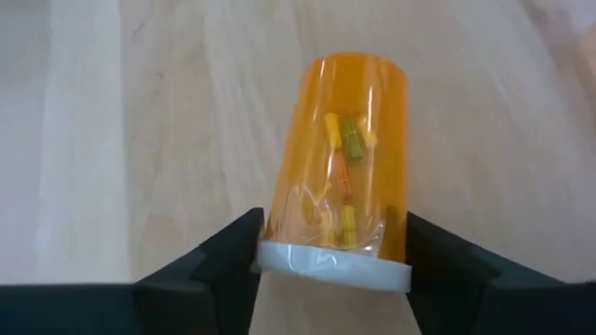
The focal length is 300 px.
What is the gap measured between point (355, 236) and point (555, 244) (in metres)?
0.075

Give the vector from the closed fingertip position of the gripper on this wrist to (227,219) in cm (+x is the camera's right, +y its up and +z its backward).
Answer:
(-4.0, -0.1, -1.4)

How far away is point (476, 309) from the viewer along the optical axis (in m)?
0.061

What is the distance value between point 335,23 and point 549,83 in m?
0.090

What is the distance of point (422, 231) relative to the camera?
3.32 inches

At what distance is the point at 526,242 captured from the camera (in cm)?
10.1

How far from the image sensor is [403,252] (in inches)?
3.31

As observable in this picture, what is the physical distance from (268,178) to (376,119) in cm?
5.5

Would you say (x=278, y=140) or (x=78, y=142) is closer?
(x=278, y=140)

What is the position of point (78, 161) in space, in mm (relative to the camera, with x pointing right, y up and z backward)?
(-108, 4, -146)

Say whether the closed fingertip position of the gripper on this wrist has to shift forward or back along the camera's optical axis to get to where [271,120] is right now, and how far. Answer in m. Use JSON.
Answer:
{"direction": "forward", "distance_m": 0.022}

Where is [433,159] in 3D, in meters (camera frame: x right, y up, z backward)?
(0.051, 0.004, -0.114)

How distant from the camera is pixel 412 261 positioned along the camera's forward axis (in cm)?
8.7

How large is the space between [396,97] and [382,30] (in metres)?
0.058

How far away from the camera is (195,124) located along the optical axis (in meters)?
0.139

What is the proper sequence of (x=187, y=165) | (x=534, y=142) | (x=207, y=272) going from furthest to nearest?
(x=187, y=165), (x=534, y=142), (x=207, y=272)

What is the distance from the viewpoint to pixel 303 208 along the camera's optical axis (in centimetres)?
8.0

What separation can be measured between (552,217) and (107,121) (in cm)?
19.2

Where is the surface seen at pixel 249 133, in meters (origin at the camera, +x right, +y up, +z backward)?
(-0.022, 0.016, -0.132)

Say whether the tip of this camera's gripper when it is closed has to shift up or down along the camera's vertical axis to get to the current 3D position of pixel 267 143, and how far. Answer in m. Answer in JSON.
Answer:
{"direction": "up", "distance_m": 0.030}

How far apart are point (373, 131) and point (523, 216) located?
6.5cm

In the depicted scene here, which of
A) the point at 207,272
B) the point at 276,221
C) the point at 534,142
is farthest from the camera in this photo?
the point at 534,142

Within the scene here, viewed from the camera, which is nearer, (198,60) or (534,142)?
(534,142)

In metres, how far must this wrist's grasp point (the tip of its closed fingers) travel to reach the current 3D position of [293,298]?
0.030

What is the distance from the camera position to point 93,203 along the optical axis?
0.138m

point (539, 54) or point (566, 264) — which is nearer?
point (566, 264)

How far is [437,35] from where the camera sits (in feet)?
0.421
